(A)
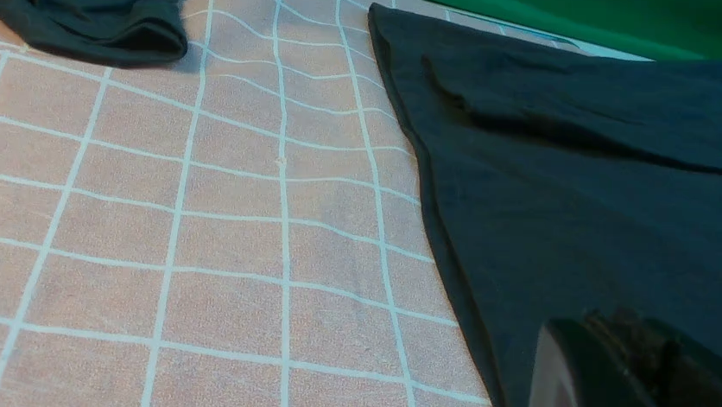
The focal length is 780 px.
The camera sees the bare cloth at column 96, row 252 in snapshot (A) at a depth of 0.304 m.
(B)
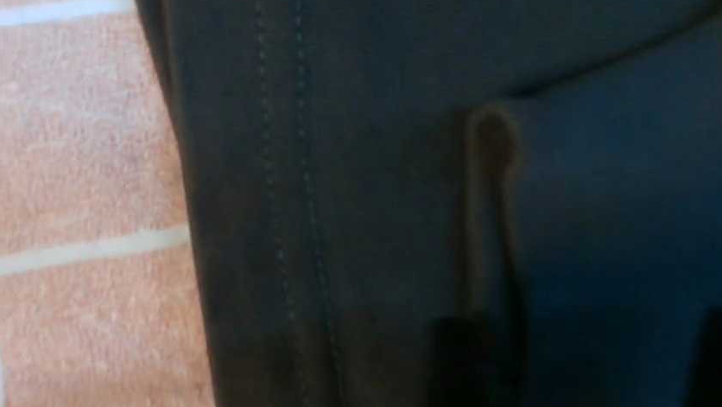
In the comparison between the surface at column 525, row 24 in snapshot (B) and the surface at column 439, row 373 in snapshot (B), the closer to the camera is the surface at column 439, row 373 in snapshot (B).
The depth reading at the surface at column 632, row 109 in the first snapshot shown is 0.564 m.
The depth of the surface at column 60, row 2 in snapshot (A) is 0.435 m.
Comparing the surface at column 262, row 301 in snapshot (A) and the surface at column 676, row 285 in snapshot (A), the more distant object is the surface at column 676, row 285 in snapshot (A).
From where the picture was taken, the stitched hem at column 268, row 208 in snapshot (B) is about 0.130 m away.
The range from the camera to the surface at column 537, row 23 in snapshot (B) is 0.133 m.
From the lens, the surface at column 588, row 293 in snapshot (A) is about 0.382 m away.
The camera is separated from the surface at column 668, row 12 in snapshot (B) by 0.137 m.
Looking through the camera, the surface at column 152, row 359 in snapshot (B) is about 0.137 m away.
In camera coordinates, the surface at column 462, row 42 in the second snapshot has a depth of 0.131 m.
